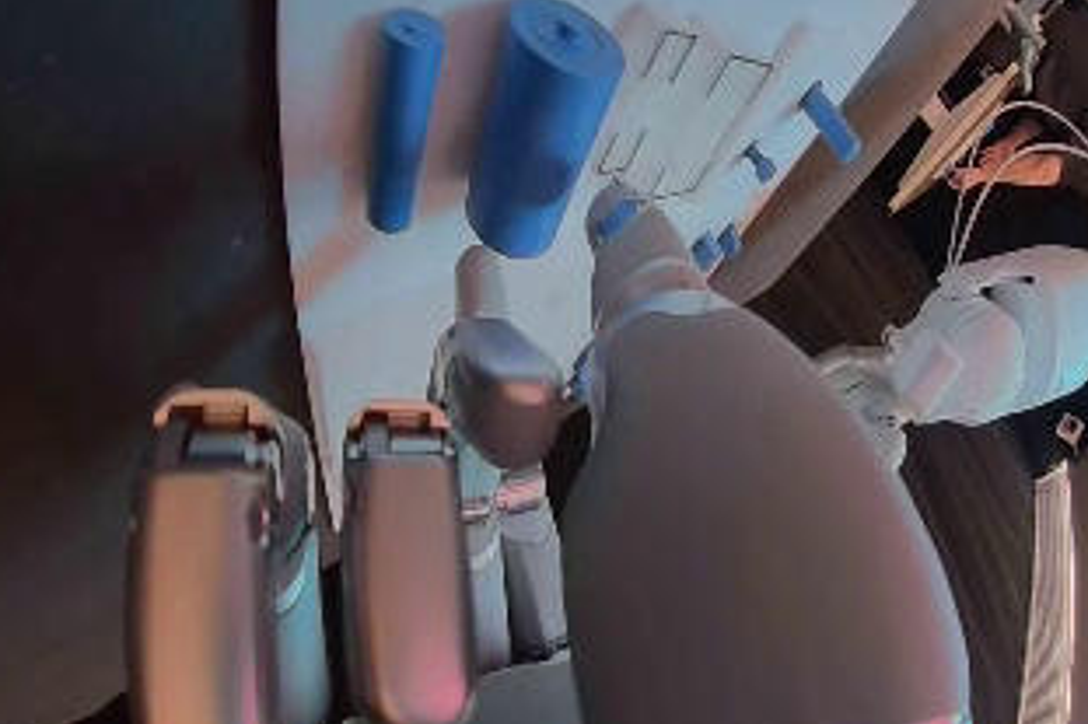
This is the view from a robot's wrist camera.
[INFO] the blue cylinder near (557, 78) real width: 2.8 cm
